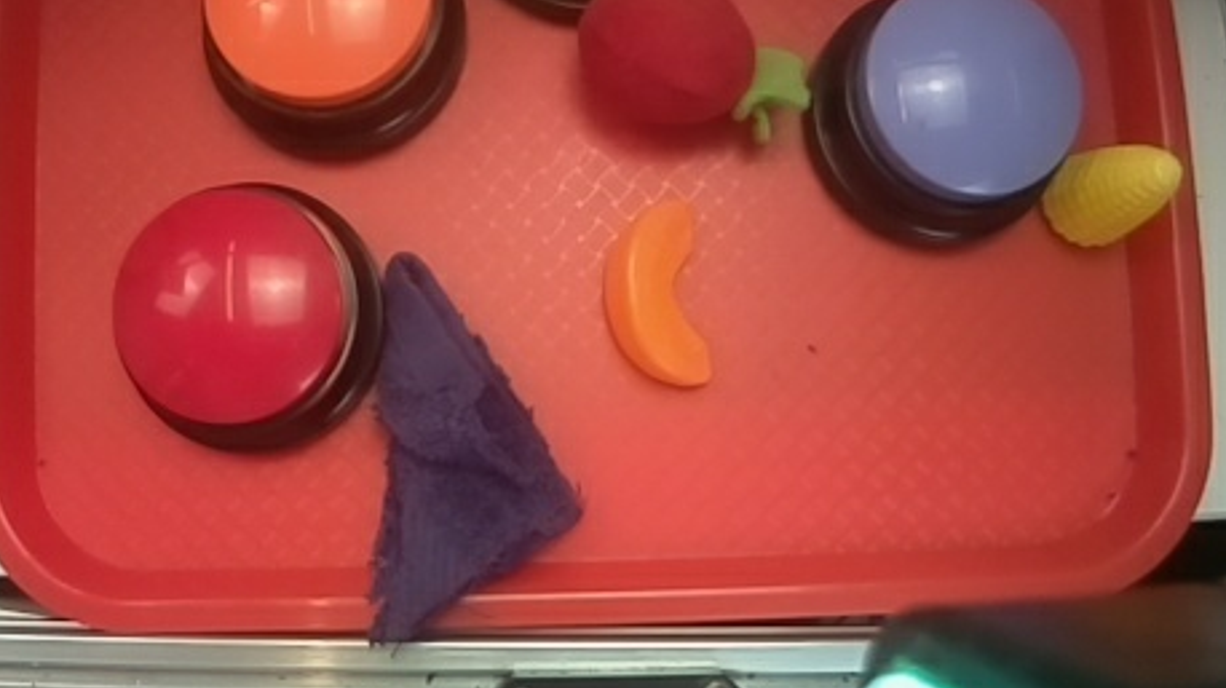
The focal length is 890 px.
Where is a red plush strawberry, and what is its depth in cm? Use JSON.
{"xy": [670, 44], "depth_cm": 25.2}
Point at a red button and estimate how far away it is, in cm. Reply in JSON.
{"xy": [234, 306], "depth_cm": 25.6}
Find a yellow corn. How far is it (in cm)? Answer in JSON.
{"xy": [1112, 194], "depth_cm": 26.8}
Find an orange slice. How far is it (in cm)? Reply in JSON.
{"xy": [657, 298], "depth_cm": 27.4}
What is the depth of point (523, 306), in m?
0.288
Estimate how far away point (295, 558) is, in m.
0.289
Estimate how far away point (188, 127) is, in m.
0.290
